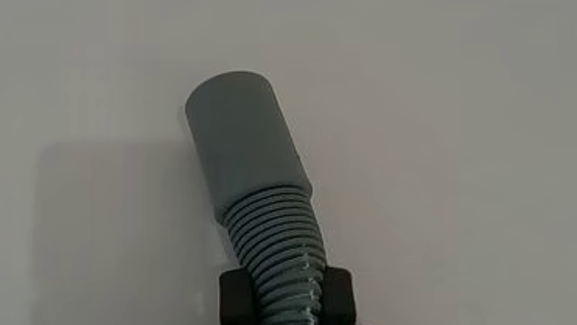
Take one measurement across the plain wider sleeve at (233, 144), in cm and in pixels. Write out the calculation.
Real size ≈ 2.7 cm
Edges: (198, 155), (286, 129)
Size in the image = √((286 − 198)² + (155 − 129)²) = 92 px
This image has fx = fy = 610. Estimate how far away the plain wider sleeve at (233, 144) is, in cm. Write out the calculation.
Depth = focal length × real size ÷ size in the image = 610 × 2.7 ÷ 92 = 17.9 cm
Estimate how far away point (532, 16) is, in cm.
25.7
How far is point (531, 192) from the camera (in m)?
0.225
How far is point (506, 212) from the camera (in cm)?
22.1
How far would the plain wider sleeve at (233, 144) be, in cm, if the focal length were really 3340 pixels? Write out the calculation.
Depth = focal length × real size ÷ size in the image = 3340 × 2.7 ÷ 92 = 98.0 cm
